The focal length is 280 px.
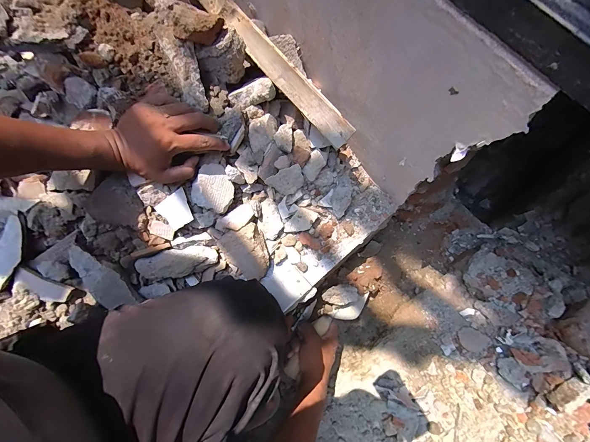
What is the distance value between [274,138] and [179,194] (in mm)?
192

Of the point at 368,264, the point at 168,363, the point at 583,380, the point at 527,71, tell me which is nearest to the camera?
the point at 527,71

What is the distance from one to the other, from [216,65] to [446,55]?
348 millimetres

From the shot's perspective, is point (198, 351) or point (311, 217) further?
point (311, 217)

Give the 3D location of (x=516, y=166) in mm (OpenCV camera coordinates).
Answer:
(591, -145, 749)

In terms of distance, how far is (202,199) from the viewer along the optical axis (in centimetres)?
48.2

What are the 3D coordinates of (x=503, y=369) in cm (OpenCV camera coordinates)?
(35.6, 25.5, 48.0)

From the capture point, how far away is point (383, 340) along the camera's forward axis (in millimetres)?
586

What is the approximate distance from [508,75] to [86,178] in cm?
57.8

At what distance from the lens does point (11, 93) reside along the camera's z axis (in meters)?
0.487

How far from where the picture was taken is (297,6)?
15.95 inches

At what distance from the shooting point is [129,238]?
0.501 meters

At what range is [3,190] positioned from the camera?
0.460 meters

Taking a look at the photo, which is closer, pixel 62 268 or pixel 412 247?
pixel 62 268

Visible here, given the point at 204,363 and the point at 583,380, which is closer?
the point at 204,363

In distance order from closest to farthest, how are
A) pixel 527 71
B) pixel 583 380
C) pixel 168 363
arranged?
pixel 527 71
pixel 168 363
pixel 583 380

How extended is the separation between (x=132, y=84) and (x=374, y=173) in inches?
17.53

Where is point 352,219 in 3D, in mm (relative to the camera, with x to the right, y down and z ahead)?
(115, -2, 564)

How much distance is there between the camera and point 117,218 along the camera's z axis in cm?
46.1

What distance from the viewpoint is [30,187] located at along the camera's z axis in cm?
48.4

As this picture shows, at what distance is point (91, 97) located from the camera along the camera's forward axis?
465 mm

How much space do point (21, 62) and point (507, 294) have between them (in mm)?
948

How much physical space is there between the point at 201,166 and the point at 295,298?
11.65 inches
